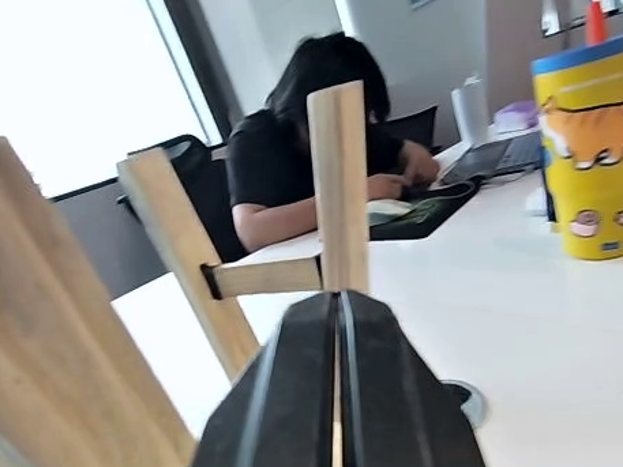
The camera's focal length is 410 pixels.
From the lens, the spot at 596,353 is about 294 mm away.
Between the spot at 322,294 and the spot at 210,268, the distance is 113 mm.
In this image, the depth of the spot at 323,202 is roughly 133 mm.
Between the spot at 432,211 and the spot at 555,379, the one closer to the camera is the spot at 555,379.
In the real scene, the spot at 323,202 and the spot at 596,353 are separated by 282 mm, point to point.
The spot at 113,324 has a depth from the camera of 142 mm.
The segment joining the spot at 113,324 and the spot at 555,379 has a length of 289 mm.
Along the camera's viewing axis, the spot at 322,294 is 92 mm out.
